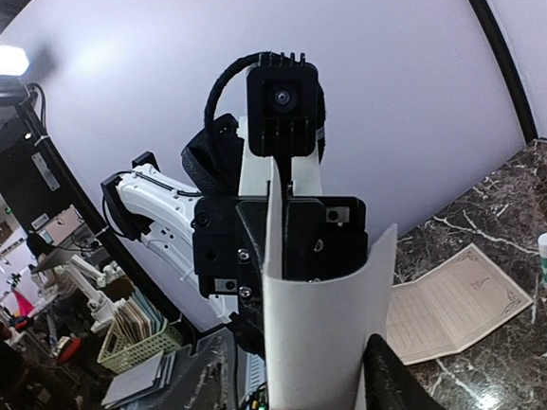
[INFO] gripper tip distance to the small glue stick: 39 centimeters
